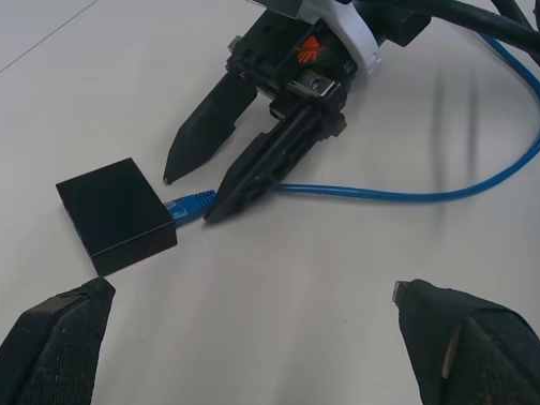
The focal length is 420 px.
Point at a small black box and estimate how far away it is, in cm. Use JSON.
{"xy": [124, 225], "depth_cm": 20.8}
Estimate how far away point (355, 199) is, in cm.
23.0
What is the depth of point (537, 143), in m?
0.250
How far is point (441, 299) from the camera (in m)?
0.082
